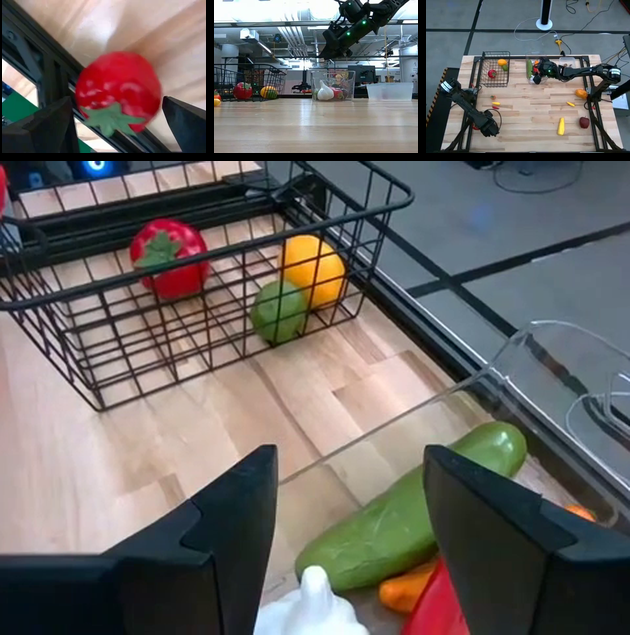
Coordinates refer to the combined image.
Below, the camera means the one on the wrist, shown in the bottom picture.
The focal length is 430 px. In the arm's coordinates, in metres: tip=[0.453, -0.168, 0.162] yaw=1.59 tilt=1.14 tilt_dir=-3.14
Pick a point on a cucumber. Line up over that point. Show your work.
Cucumber: pixel (408, 509)
Where the gripper would land: (337, 607)
Error right in the picture ≈ 0.041 m
Error up in the picture ≈ 0.054 m
Picture right, in the arm's axes = (cos(yaw), sin(yaw)) = (cos(1.59), sin(1.59)) = (-0.019, 1.000)
Picture up, in the arm's axes = (-sin(yaw), cos(yaw)) = (-1.000, -0.019)
Move = error right · picture right + error up · picture up = 0.041 · (-0.019, 1.000) + 0.054 · (-1.000, -0.019) = (-0.055, 0.040) m
Goal = tip + move = (0.453, -0.168) + (-0.055, 0.040) = (0.398, -0.128) m
Distance to move = √((-0.055)² + 0.040²) = 0.068 m
Already lined up (within 0.02 m)? 0.068 ≥ 0.02, so no
